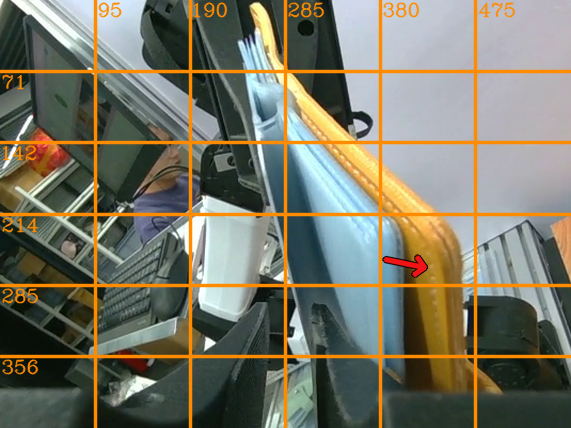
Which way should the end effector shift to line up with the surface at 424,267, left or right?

right

